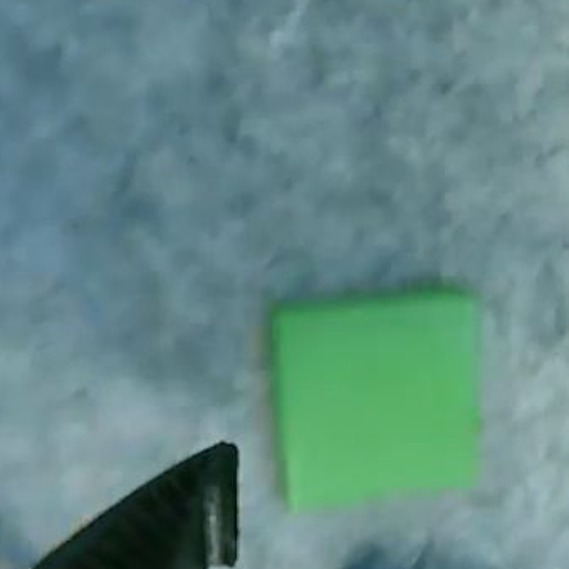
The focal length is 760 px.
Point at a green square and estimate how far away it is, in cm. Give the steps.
Position in the image: (376, 375)
Endpoints: (276, 408), (478, 388)
Apparent size = sqrt((478 - 276)**2 + (408 - 388)**2) = 203 px
Real size ~ 3.6 cm
Distance from the camera = focal length * real size / apparent size = 760 * 3.6 / 203 = 13.5 cm
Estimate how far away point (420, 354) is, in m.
0.130
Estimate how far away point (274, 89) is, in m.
0.123
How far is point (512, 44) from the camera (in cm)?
13.0
